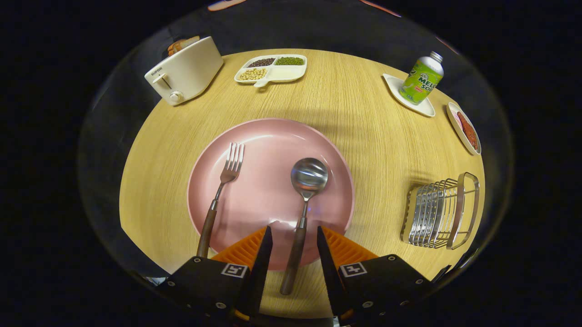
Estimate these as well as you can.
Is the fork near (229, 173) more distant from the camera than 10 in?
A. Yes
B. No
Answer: B
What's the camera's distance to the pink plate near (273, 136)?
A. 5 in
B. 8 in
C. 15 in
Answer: B
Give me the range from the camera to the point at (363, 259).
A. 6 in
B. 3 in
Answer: B
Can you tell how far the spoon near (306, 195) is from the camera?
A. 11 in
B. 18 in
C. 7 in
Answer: C
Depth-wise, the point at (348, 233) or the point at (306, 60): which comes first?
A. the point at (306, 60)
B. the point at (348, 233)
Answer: B
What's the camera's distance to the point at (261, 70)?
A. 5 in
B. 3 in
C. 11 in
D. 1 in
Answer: C
